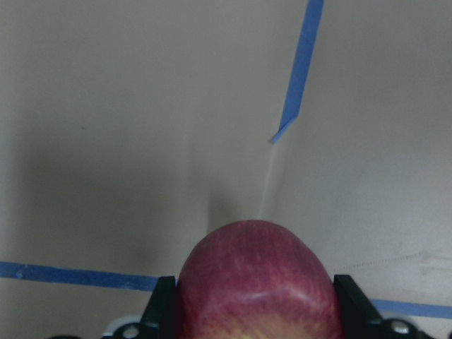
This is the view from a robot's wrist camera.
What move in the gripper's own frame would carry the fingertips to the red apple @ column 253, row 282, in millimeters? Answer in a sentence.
Move the gripper 3mm to the left, 18mm up and 33mm back.
